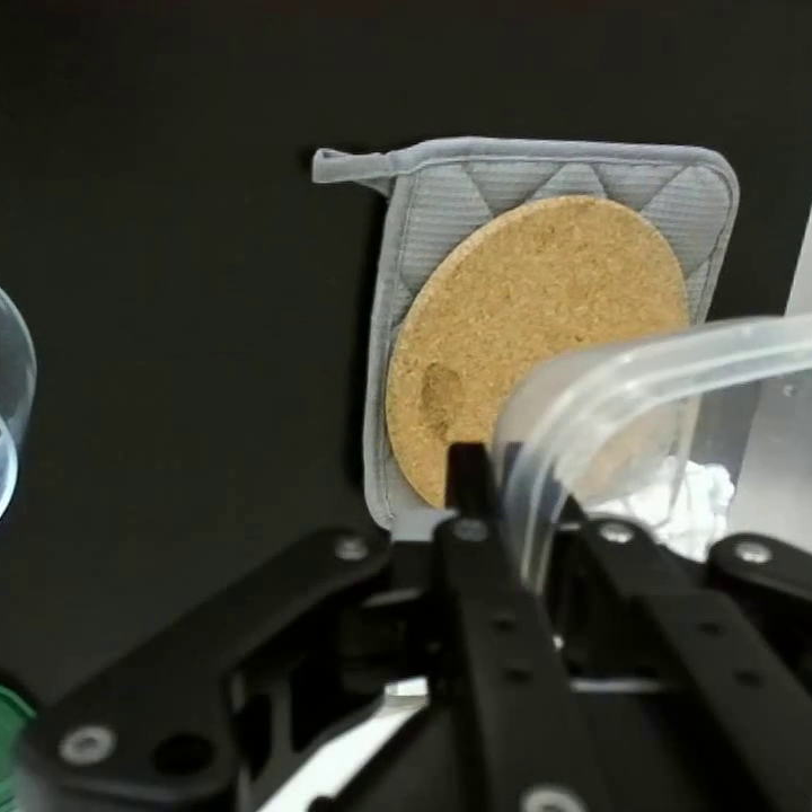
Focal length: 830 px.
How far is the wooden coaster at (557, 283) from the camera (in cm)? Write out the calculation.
Actual size ≈ 16.6 cm
Edges: (387, 420), (652, 226)
Apparent size = √((652 - 387)² + (420 - 226)²) = 328 px
Distance = focal length × actual size / apparent size = 830 × 16.6 / 328 = 42.0 cm
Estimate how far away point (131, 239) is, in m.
0.339
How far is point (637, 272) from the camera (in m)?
0.425
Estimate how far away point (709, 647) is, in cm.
9.3
